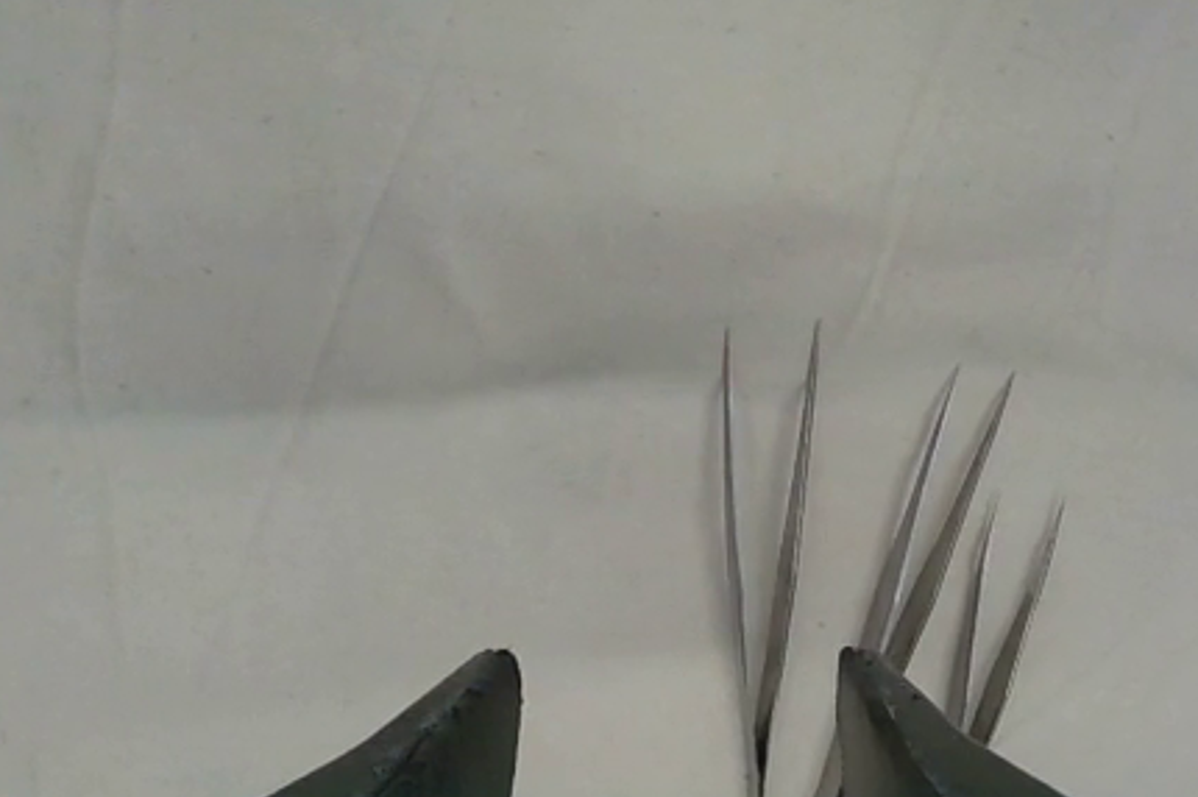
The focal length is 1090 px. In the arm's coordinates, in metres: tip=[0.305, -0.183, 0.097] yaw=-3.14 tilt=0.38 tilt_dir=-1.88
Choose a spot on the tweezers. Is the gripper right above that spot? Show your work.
Tweezers: at (784, 603)
Going straight down, the gripper lands at: (645, 421)
Gap right in the picture ≈ 0.030 m
Gap up in the picture ≈ -0.046 m
Picture right, in the arm's axes = (cos(yaw), sin(yaw)) = (cos(-3.14), sin(-3.14)) = (-1.000, -0.002)
Picture up, in the arm's axes = (-sin(yaw), cos(yaw)) = (0.002, -1.000)
Move = gap right × picture right + gap up × picture up = 0.030 × (-1.000, -0.002) + (-0.046) × (0.002, -1.000) = (-0.030, 0.046) m
Target = tip + move = (0.305, -0.183) + (-0.030, 0.046) = (0.275, -0.137) m
Distance to move = √((-0.030)² + 0.046²) = 0.055 m
Lined up (within 0.02 m)? 0.055 ≥ 0.02, so no
